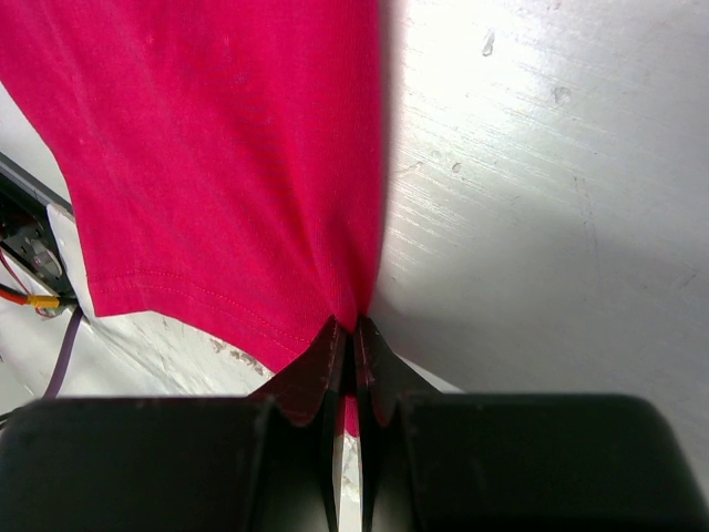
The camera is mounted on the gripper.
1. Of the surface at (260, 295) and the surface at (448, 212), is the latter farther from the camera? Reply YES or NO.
NO
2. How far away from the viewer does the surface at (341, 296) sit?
approx. 13.7 centimetres
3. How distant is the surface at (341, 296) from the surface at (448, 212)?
approx. 4.5 centimetres
